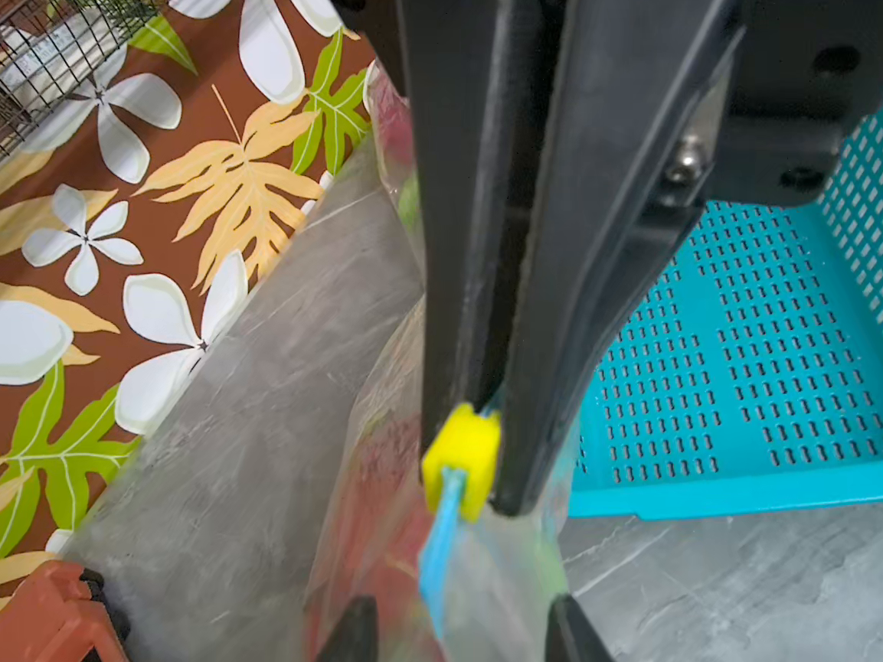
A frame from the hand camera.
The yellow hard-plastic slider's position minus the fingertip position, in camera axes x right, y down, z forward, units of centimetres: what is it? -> 0.0, -3.4, -2.0
